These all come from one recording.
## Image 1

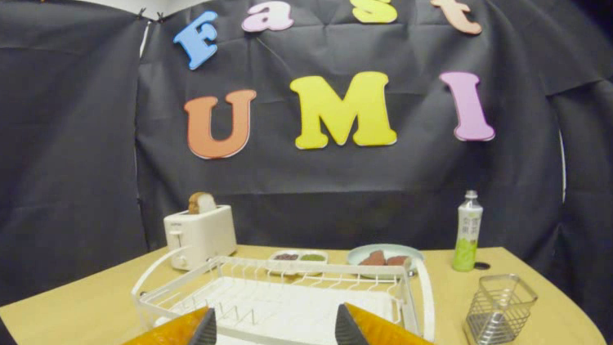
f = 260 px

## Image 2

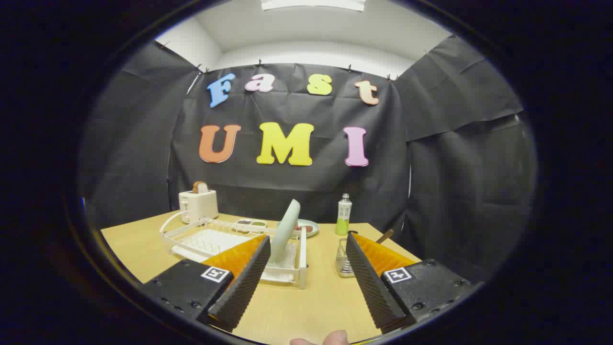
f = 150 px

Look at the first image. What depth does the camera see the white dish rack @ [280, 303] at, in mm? 423 mm
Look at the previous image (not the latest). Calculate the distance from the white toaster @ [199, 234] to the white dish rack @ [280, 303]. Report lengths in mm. 291 mm
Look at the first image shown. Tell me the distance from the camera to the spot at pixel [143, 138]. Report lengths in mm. 974 mm
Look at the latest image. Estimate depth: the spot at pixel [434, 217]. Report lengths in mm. 677 mm
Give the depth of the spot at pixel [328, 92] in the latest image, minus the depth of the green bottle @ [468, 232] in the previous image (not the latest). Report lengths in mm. 428 mm
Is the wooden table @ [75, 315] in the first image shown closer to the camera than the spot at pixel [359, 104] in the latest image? yep
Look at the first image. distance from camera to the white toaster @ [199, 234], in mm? 589 mm
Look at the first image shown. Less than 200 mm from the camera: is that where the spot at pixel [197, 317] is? yep
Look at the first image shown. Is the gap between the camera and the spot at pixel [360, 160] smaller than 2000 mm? yep
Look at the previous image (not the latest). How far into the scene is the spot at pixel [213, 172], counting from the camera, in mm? 962 mm
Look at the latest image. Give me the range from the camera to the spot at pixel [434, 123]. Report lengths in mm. 681 mm
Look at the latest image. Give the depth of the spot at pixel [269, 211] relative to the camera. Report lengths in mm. 900 mm
